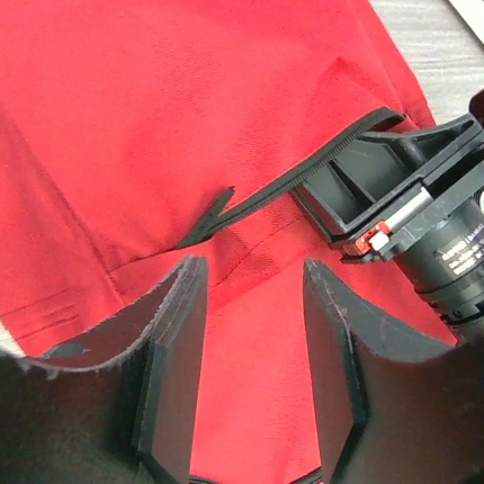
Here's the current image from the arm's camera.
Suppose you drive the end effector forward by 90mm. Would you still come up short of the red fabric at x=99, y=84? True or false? true
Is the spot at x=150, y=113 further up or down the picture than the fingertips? up
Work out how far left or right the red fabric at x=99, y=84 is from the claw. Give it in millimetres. left 85mm
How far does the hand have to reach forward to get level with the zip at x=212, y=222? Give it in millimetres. 72mm
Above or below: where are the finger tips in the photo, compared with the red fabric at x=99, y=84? below
